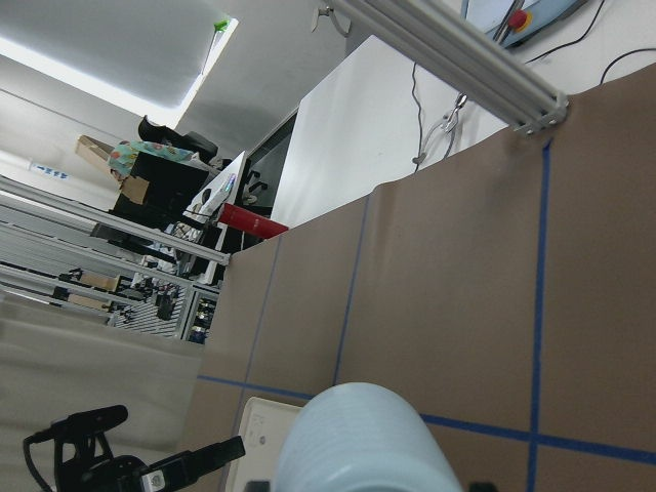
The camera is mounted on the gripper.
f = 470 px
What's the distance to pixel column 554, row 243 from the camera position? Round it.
Around 55 centimeters.

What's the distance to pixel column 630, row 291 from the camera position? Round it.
Around 45 centimeters.

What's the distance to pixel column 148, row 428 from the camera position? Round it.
Around 193 centimeters.

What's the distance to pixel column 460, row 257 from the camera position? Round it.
Around 67 centimeters.

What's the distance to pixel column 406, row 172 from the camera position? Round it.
Around 106 centimeters.

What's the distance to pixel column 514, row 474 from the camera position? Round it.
Around 49 centimeters.

